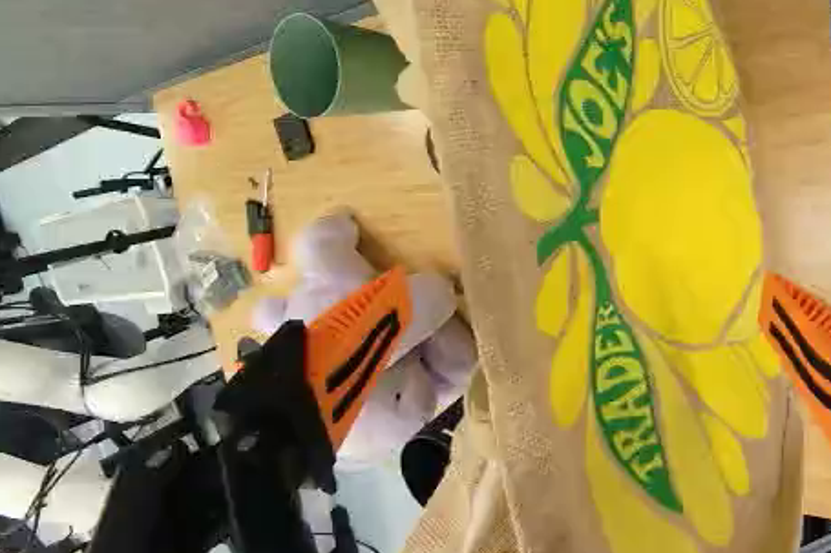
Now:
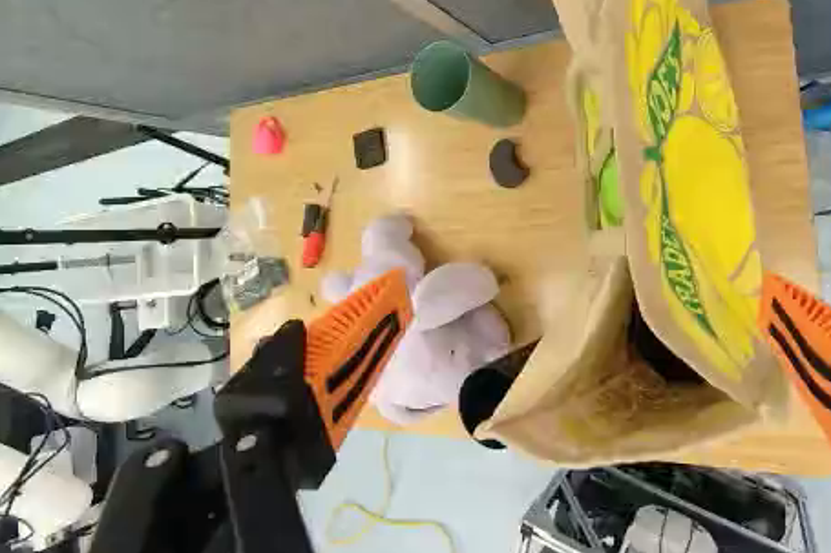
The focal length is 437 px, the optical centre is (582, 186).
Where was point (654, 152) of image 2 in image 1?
[570, 221]
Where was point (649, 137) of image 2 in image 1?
[555, 202]
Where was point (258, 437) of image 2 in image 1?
on the gripper
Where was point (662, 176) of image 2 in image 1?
[591, 248]
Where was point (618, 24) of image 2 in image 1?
[452, 17]
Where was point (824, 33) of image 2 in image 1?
out of view
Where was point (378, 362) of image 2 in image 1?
on the gripper
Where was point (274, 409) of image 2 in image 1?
on the gripper
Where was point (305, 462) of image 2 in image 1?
on the gripper
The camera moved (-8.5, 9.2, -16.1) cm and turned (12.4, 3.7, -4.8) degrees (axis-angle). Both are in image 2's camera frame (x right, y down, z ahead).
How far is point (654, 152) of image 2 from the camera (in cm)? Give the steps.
Match in image 1: (570, 221)
Lens distortion: small
Corrected for the turn = (570, 221) rotated by (-12.4, -3.7, 4.8) degrees = (533, 317)
Disparity in y = 317 - 152 = 165 px
Pixels from centre = 317 - 186 = 131 px
Depth = (focal length * move down - pixels from centre * move ahead) / disparity = (437 * 9.2 - 131 * (-16.1)) / 165 = (4020.4 - (-2109.1)) / 165 = 6129.5 / 165 = 37.1 cm
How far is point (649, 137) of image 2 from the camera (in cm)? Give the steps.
Match in image 1: (555, 202)
Lens distortion: small
Corrected for the turn = (555, 202) rotated by (-12.4, -3.7, 4.8) degrees = (520, 296)
Disparity in y = 296 - 137 = 159 px
Pixels from centre = 296 - 186 = 110 px
Depth = (focal length * move down - pixels from centre * move ahead) / disparity = (437 * 9.2 - 110 * (-16.1)) / 159 = (4020.4 - (-1771)) / 159 = 5791.4 / 159 = 36.4 cm
